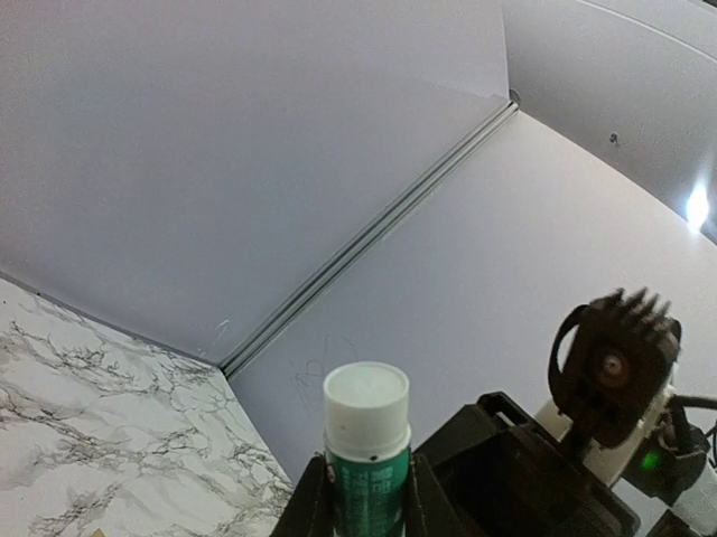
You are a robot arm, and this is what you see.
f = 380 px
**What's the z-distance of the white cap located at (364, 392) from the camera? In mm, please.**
72 millimeters

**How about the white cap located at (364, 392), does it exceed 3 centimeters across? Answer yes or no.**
No

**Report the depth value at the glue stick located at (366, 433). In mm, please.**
69 millimeters

